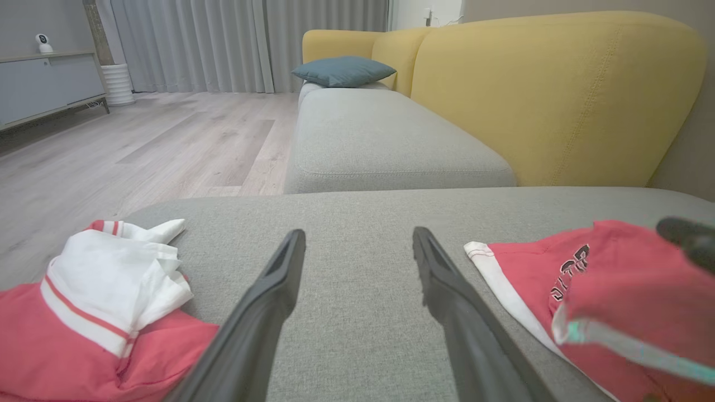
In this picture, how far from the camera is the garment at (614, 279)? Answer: Depth: 6.0 in.
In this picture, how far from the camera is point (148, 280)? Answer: Depth: 8.1 in.
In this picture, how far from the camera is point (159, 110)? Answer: Depth: 97.1 in.
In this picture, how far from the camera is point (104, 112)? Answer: Depth: 91.6 in.
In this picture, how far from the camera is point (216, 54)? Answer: Depth: 123.4 in.
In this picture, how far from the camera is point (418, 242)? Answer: Depth: 3.8 in.
